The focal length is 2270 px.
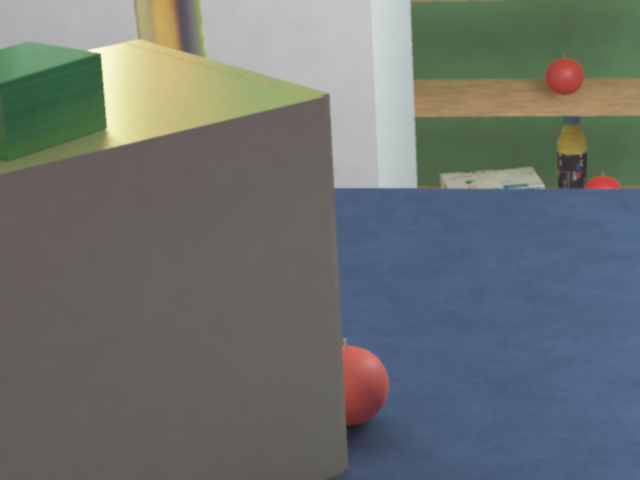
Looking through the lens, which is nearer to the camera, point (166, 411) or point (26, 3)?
point (166, 411)

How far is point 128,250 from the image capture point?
167.7 centimetres

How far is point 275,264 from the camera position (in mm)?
1764

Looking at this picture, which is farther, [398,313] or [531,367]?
[398,313]

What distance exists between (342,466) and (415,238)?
0.607 m

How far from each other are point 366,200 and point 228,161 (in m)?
0.857

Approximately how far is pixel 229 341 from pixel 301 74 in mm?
1520

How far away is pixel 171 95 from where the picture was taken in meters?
1.783

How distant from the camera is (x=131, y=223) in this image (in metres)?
1.673

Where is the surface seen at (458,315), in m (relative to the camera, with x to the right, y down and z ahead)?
(0.134, 0.073, 2.193)

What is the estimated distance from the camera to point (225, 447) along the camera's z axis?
1774 mm

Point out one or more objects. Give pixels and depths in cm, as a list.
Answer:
- box (48, 97): 164.4 cm

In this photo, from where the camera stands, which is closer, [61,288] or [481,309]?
[61,288]

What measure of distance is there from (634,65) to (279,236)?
265.1cm

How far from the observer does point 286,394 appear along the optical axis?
180.0 cm

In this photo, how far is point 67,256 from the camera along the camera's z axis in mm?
1645

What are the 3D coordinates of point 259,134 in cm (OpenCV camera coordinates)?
(-4.6, -8.0, 172.6)

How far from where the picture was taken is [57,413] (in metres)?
1.671
